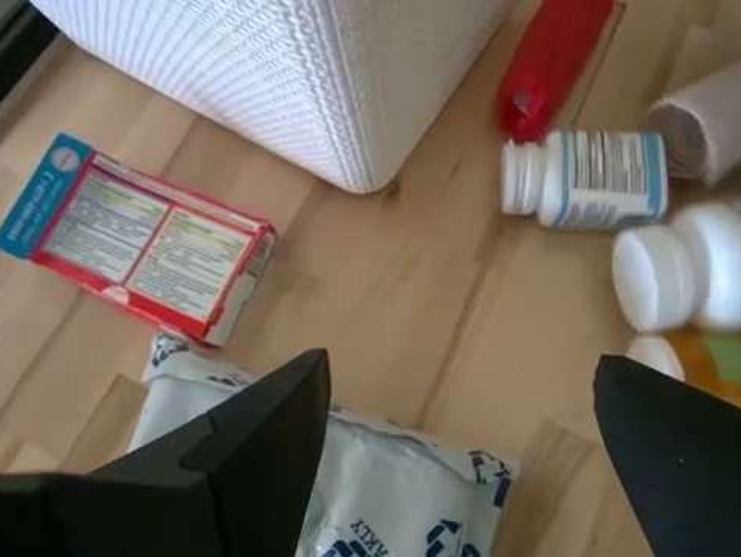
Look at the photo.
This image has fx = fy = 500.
- To drag the small white bottle at column 583, row 176 away from the white printed packet at column 380, row 481, should I pull it leftward in the picture?
- no
- If the small white bottle at column 583, row 176 were nudged slightly leftward in the image, would it get farther sideways from the white printed packet at column 380, row 481?
- no
